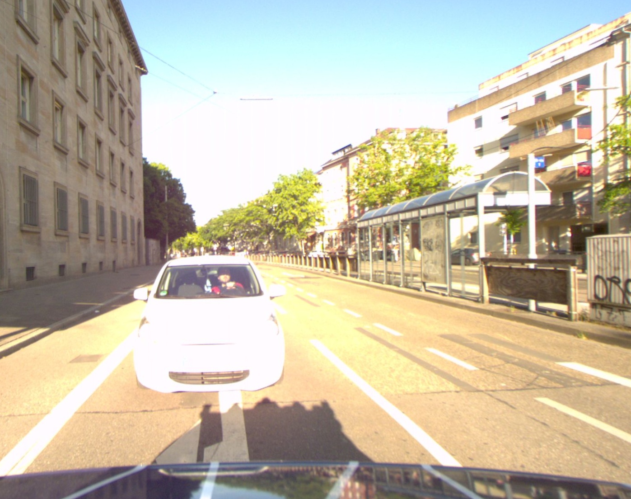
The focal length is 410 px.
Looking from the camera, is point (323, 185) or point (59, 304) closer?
point (59, 304)

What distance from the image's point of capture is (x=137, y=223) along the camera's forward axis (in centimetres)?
3472

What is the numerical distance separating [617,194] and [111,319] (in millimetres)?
29530

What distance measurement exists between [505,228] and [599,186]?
671cm

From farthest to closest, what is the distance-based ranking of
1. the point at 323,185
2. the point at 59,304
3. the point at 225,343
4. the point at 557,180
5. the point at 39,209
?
the point at 323,185
the point at 557,180
the point at 39,209
the point at 59,304
the point at 225,343

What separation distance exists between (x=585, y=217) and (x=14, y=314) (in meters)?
38.0

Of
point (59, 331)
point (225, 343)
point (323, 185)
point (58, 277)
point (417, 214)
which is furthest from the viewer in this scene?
point (323, 185)

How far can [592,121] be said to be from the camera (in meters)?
36.1

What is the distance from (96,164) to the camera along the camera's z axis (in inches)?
897

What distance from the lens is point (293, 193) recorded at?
65.1 m

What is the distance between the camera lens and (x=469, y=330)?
8.79 metres

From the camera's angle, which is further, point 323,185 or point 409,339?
point 323,185

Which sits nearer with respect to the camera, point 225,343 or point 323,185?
point 225,343

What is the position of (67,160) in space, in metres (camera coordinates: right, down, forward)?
(-12.33, -4.47, 18.08)

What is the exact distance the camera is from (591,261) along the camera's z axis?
26.4 ft

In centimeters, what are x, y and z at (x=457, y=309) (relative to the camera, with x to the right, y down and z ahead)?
(306, 142, 1071)

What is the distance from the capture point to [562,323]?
9.10 meters

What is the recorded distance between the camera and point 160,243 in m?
50.4

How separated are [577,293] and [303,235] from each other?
2390 inches

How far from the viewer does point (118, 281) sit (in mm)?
19669

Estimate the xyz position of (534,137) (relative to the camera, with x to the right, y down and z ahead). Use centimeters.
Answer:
(1720, -934, 4017)

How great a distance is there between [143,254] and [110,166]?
13.6m

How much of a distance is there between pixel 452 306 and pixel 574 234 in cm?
3441
